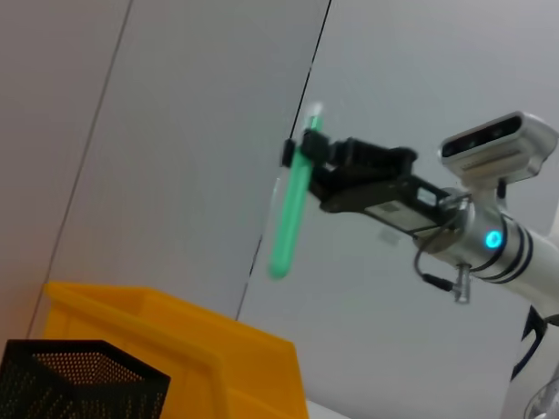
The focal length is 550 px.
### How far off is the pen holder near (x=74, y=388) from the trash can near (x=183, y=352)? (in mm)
Around 127 mm

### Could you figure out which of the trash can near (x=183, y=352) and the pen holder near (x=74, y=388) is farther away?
The trash can

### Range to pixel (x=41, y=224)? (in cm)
Around 50 cm

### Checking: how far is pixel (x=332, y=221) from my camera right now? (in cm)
Around 86 cm

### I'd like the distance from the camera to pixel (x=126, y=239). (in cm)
Around 61 cm

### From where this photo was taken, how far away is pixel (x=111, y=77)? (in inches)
Around 21 in

